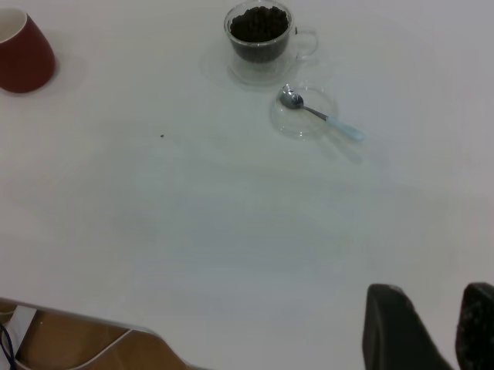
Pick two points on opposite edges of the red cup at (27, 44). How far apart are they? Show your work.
Physical span ≈ 10.0 cm
Endpoints: (27, 15), (27, 91)
Span in pixels = 91 - 15 = 76 px
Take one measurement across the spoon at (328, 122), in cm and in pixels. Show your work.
Physical span ≈ 11.7 cm
Endpoints: (280, 91), (356, 140)
Span in pixels = √((356 - 280)² + (140 - 91)²) = 90 px
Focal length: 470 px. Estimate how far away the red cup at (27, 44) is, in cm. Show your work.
Distance = focal length × physical span / span in pixels = 470 × 10.0 / 76 = 61.8 cm
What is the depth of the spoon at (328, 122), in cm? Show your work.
Distance = focal length × physical span / span in pixels = 470 × 11.7 / 90 = 61.1 cm
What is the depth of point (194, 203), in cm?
53.6
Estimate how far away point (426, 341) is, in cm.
9.5
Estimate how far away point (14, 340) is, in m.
1.265
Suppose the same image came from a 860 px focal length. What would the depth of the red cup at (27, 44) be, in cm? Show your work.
Distance = focal length × physical span / span in pixels = 860 × 10.0 / 76 = 113.2 cm
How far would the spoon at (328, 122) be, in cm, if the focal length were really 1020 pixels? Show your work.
Distance = focal length × physical span / span in pixels = 1020 × 11.7 / 90 = 132.6 cm
